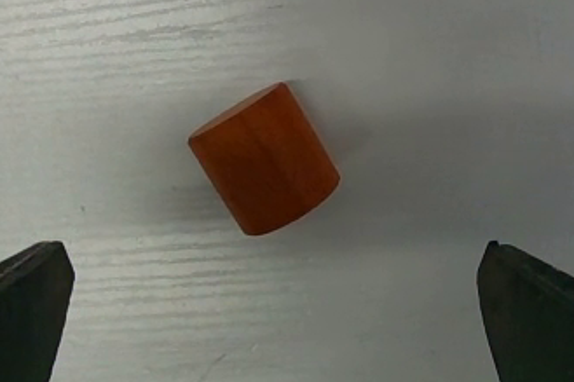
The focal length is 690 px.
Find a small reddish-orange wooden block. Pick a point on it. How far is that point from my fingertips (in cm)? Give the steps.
Where the fingertips would meet: at (269, 259), depth ≈ 14.9 cm
Small reddish-orange wooden block: at (264, 161), depth ≈ 16.5 cm
Forward = object depth − fingertip depth = 16.5 − 14.9 = 1.6 cm
Right of the fingertips ≈ -0.1 cm
Down from the fingertips ≈ -2.1 cm
Total distance = √(forward² + right² + down²) = √(1.6² + (-0.1)² + (-2.1)²) = 2.6 cm
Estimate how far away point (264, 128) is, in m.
0.165
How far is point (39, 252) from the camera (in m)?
0.138
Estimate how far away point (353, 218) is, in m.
0.194
